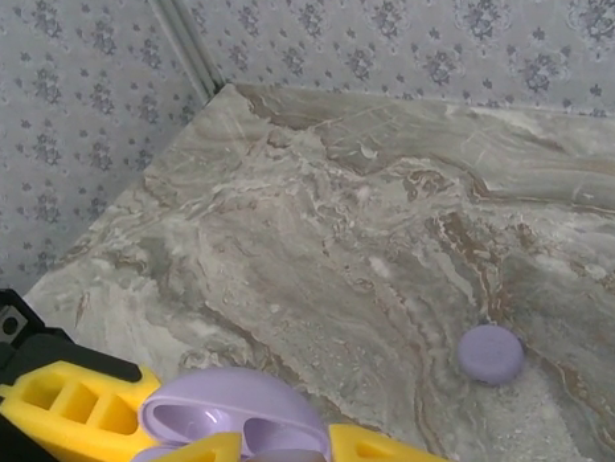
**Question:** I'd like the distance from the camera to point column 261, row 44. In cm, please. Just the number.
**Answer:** 79.9

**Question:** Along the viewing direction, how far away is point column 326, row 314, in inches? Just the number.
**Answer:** 19.8

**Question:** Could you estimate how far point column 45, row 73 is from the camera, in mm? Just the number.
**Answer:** 705

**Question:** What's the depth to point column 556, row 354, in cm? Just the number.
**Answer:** 41.1

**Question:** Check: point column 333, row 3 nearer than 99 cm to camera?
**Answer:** yes

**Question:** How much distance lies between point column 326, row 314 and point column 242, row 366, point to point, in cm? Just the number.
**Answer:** 9.5

